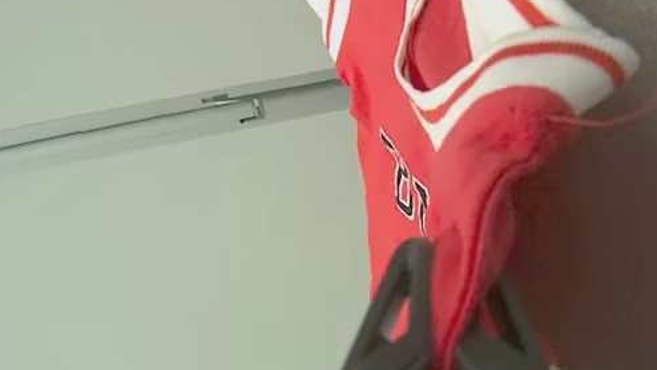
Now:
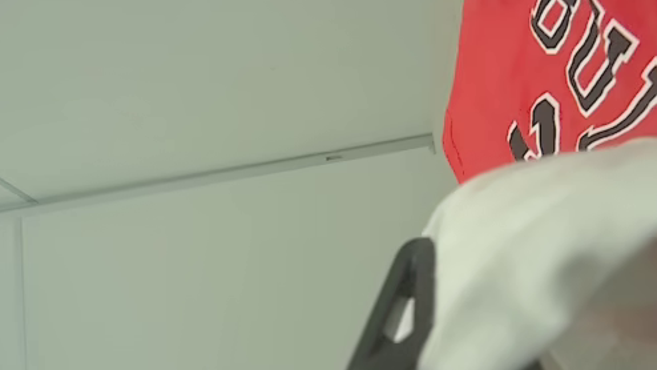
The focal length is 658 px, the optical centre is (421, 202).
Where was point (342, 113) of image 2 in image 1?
out of view
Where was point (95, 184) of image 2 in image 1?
out of view
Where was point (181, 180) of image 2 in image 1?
out of view
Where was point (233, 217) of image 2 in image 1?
out of view
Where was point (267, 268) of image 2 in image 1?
out of view
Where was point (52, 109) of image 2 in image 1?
out of view
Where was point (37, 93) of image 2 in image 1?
out of view
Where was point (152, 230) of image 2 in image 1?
out of view
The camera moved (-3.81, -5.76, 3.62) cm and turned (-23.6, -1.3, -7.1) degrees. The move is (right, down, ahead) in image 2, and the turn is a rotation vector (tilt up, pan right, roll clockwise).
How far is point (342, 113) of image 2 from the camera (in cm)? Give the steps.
In image 1: out of view, so can't triangulate
Depth by eye ≈ 118.4 cm
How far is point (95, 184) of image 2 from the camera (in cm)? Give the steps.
In image 1: out of view, so can't triangulate
Depth by eye ≈ 116.5 cm
